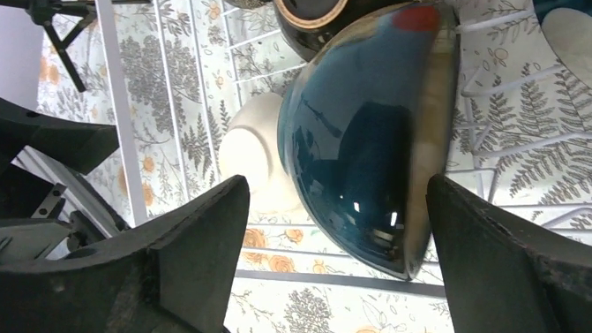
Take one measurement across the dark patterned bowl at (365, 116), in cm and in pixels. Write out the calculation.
Physical size ≈ 9.5 cm
Edges: (338, 244), (392, 6)
Apparent size = √((392 − 338)² + (244 − 6)²) = 244 px
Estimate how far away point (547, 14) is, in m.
0.15
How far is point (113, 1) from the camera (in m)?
0.44
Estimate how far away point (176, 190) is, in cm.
42.6
